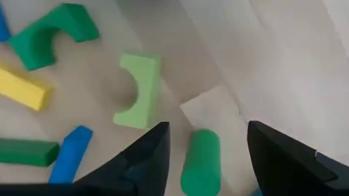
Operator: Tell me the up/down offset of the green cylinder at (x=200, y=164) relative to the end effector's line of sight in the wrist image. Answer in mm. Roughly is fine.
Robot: 56 mm down.
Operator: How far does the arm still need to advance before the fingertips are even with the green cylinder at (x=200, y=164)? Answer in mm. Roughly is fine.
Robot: Around 56 mm.
